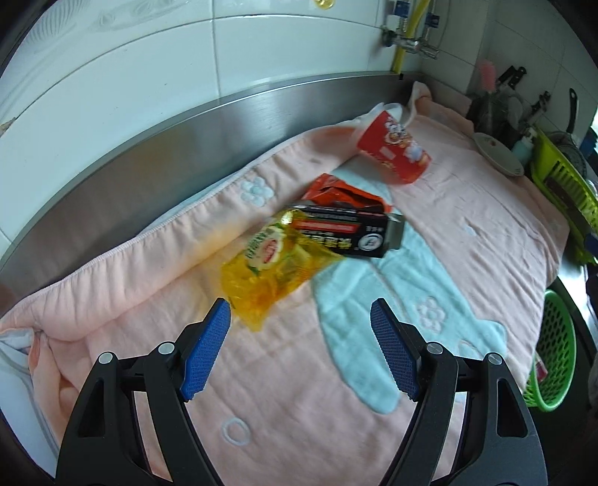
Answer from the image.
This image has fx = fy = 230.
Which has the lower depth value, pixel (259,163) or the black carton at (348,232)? the black carton at (348,232)
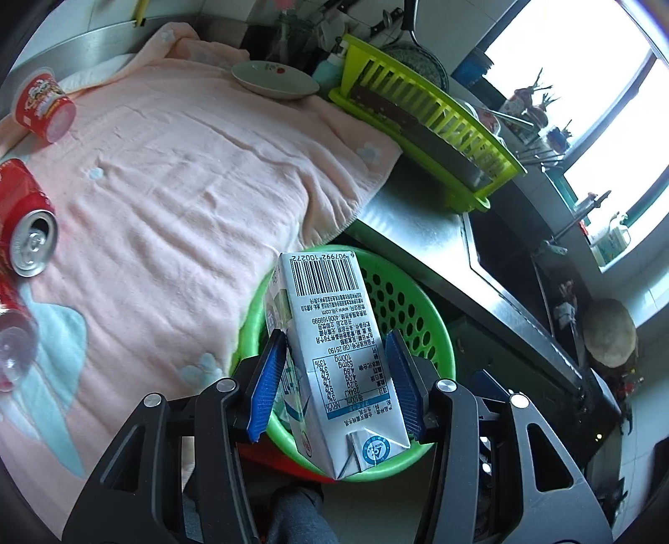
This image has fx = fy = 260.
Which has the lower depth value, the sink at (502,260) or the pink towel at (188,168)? the pink towel
